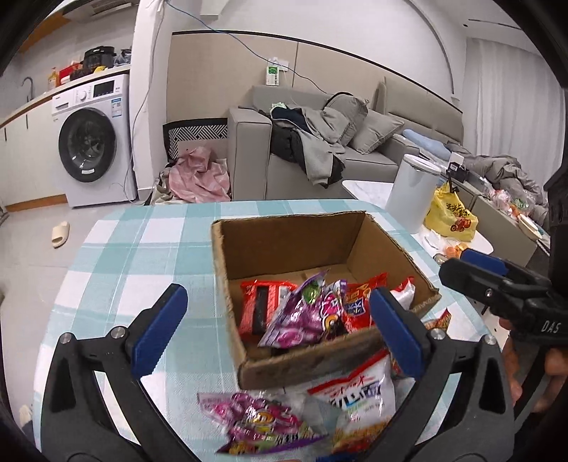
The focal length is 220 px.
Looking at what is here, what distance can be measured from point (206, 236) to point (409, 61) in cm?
321.3

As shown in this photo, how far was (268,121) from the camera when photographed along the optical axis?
47.35 inches

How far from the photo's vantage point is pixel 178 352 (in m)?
0.209

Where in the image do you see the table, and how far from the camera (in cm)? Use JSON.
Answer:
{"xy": [142, 249], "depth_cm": 34.2}

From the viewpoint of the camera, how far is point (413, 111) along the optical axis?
220.8 centimetres

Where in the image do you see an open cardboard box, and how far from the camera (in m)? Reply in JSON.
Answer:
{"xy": [284, 245], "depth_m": 0.297}

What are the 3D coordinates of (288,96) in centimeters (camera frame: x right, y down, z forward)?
(10.2, -116.9, 178.5)

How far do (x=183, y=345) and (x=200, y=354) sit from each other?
0.024 meters

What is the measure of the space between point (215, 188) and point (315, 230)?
137.6cm

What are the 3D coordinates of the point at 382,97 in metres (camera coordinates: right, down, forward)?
(1.238, -1.479, 2.060)

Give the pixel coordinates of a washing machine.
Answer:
(92, 142)

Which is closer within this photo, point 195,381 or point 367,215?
point 195,381

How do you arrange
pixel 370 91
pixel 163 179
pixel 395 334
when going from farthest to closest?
pixel 370 91, pixel 163 179, pixel 395 334

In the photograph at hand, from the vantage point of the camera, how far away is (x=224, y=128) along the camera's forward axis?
6.170 feet

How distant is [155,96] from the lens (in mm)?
1200

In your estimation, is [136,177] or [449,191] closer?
[449,191]

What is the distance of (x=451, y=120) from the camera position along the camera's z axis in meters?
2.434

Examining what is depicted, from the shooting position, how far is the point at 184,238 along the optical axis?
1.259ft

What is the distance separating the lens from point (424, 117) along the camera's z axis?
2.293m

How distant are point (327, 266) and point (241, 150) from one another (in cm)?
106.5
